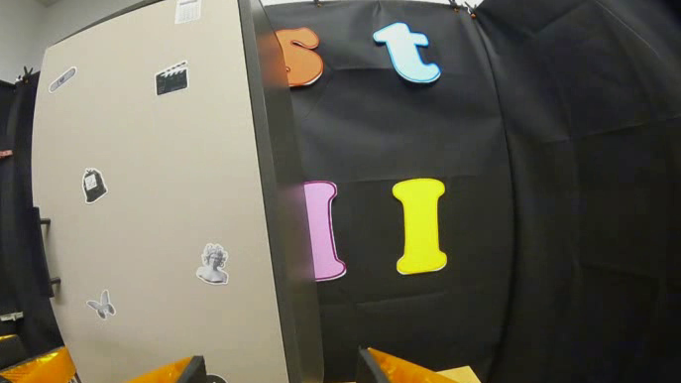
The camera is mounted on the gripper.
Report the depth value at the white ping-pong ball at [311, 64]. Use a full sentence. No white ping-pong ball in view, so I can't say.
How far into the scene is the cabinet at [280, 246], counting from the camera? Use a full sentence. The scene depth at the cabinet at [280, 246] is 29.0 cm.
